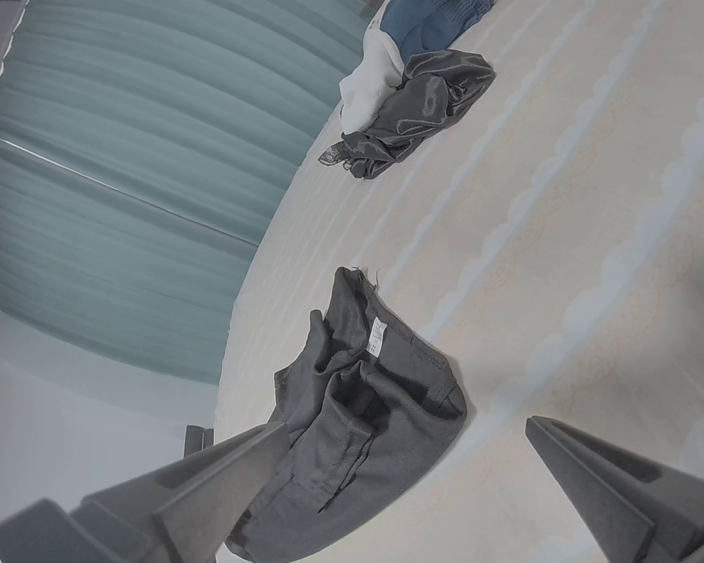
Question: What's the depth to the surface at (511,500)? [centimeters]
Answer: 8.6 centimeters.

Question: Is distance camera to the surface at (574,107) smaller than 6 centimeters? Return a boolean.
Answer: False

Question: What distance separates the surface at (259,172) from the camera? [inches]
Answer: 60.1 inches.

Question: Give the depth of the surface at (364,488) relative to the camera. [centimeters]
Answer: 15.5 centimeters.

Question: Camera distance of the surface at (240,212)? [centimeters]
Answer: 163.3 centimeters.

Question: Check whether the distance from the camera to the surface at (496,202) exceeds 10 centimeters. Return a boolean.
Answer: True

